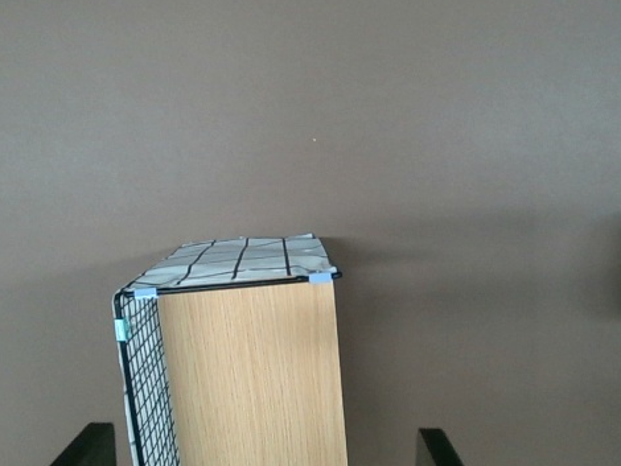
Prompt: How far away from the viewer does the point at (486, 287) sit, in cm?
Response: about 59.3 centimetres

Prompt: What's the camera's distance to the point at (246, 102), in cm?
Response: about 56.1 centimetres

Prompt: Tell me the distance between the point at (193, 34) and the point at (246, 102). Give it in cm.
Response: about 8.8 centimetres

Prompt: What's the camera's distance to the point at (349, 240), in cm?
Response: about 58.1 centimetres

Prompt: From the camera, how far is the point at (193, 34), in cm?
Response: about 55.2 centimetres

Prompt: From where this photo was taken, how far away is the point at (538, 239), in cm?
Response: about 59.2 centimetres

Prompt: I'd like to know the distance between the point at (461, 98) and the point at (486, 287). Give it in cm.
Response: about 21.4 centimetres

